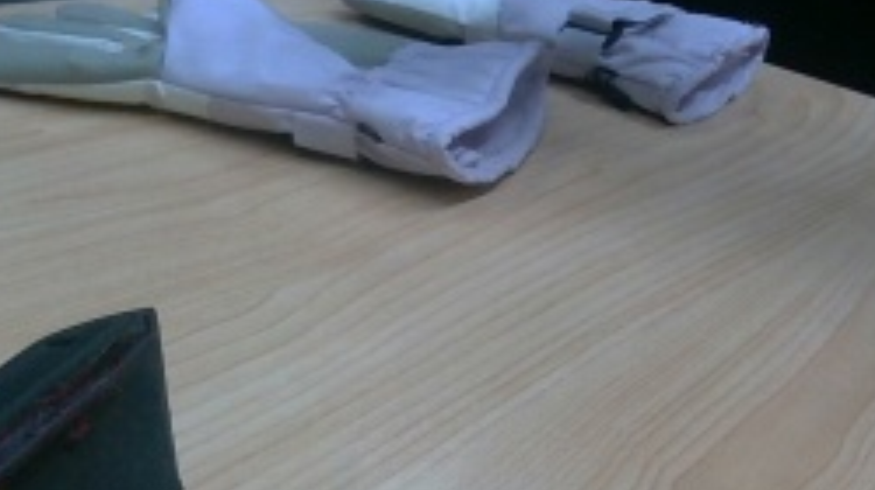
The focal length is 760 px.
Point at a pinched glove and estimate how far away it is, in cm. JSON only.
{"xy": [428, 110], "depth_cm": 27.0}
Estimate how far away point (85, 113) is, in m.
0.32
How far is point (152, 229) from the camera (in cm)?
24.9
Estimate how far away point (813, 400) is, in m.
0.21
